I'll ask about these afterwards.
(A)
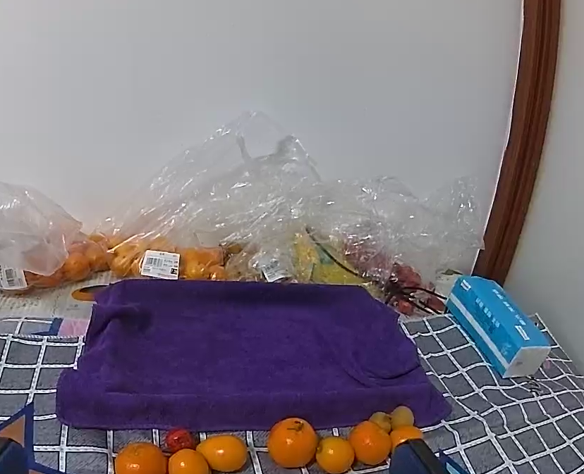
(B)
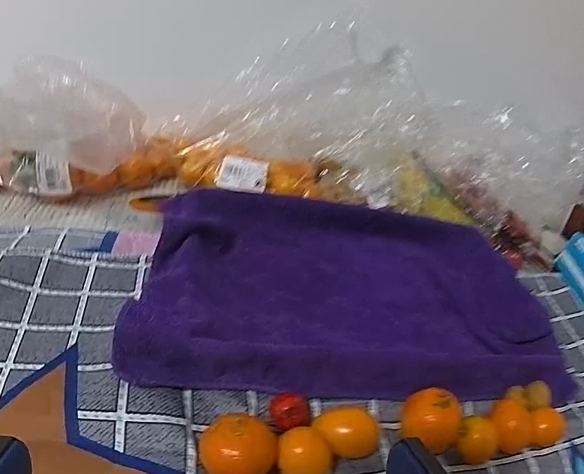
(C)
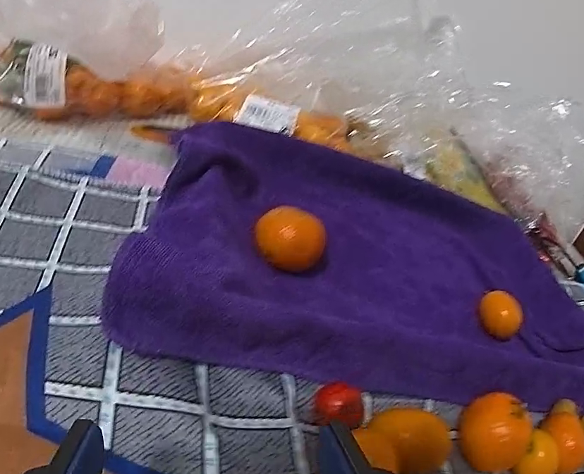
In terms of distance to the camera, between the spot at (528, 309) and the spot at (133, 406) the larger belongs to the spot at (528, 309).
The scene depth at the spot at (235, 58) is 0.40 m.
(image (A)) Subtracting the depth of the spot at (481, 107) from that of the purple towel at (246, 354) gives -0.28 m.
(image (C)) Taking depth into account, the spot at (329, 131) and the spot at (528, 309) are 0.25 m apart.
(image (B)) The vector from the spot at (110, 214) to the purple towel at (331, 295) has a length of 0.23 m.
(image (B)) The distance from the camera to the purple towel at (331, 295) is 0.37 m.
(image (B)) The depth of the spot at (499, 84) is 0.57 m.
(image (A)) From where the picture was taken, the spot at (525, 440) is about 0.40 m away.
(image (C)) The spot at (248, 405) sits 0.18 m from the camera.
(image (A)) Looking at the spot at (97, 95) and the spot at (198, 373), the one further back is the spot at (97, 95).
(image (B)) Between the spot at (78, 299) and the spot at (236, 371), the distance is 0.14 m.
